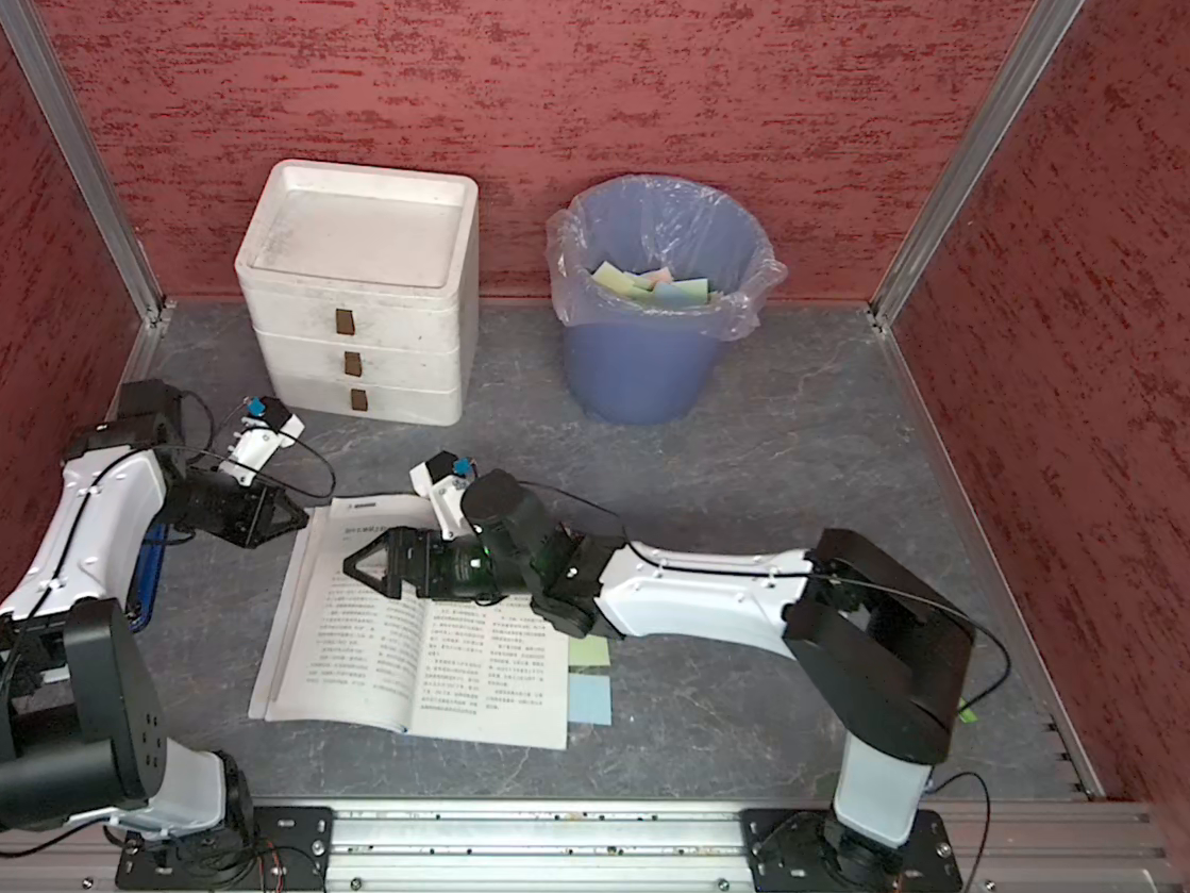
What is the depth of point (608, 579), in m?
0.63
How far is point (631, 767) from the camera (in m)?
0.81
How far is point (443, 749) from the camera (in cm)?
81.7
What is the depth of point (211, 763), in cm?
65.4
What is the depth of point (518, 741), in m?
0.82
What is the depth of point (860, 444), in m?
1.07
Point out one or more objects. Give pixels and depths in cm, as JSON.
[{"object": "blue plastic trash bin", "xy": [651, 311], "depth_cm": 84.6}, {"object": "white three-drawer storage box", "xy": [363, 300], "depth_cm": 90.7}]
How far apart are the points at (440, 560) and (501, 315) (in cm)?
55.3
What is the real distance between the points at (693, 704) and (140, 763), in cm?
60.1
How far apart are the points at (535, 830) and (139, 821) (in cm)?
40.7
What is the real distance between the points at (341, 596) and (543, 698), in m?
0.25
